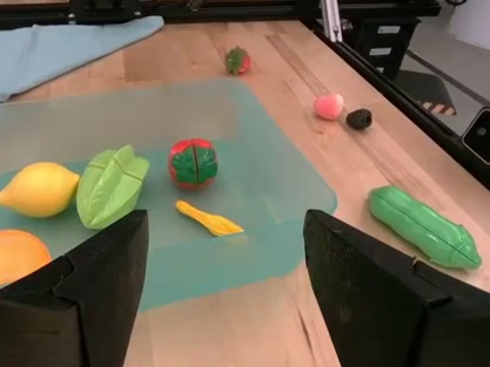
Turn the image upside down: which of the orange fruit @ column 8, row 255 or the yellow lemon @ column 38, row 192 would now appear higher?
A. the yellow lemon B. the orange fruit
B
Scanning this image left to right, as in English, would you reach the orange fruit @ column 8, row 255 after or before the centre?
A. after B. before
B
